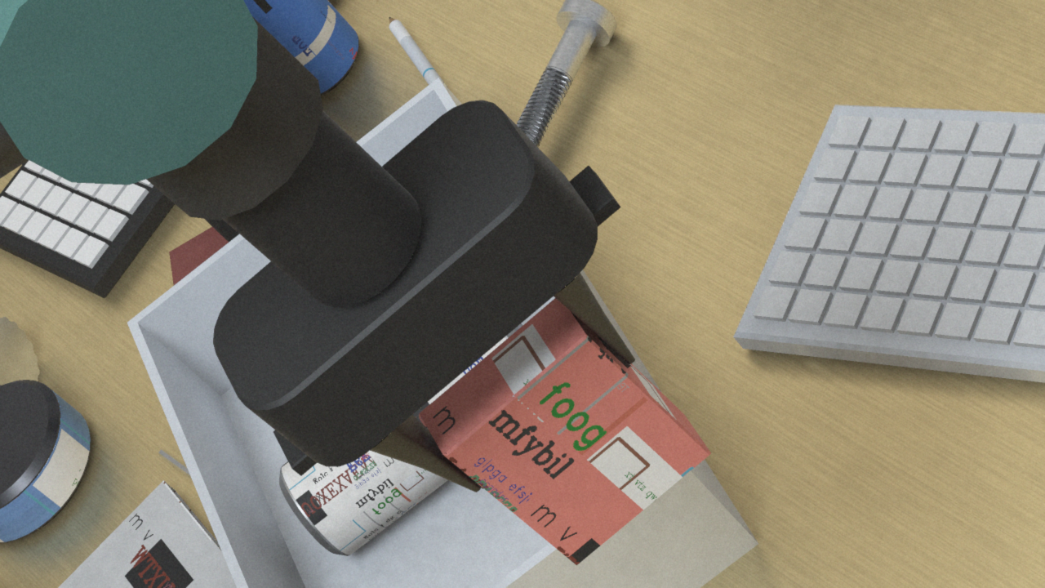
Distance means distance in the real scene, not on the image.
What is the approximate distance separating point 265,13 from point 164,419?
0.225 meters

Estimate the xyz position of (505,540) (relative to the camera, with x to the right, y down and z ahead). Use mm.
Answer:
(-8, 113, 1231)

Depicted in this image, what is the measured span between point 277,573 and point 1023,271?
374 mm

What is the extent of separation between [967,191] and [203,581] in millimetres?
418

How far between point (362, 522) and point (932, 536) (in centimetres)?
27.9

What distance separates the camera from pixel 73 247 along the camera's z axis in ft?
4.940

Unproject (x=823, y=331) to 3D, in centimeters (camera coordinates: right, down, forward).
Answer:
(13.3, 1.6, 118.6)

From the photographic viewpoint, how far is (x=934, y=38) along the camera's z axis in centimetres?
127.0

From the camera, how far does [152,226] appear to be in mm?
1499

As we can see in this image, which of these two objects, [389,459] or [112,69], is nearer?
[112,69]

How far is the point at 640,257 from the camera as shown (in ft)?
4.237

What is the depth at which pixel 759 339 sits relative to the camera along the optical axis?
3.955 feet

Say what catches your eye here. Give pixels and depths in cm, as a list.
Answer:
- box (564,433): 87.3 cm

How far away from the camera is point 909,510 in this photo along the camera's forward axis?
112.5 centimetres

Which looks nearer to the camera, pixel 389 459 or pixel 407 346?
pixel 407 346

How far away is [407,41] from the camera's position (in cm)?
146.8

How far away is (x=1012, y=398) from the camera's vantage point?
3.705 feet

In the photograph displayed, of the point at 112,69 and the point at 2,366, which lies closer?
the point at 112,69
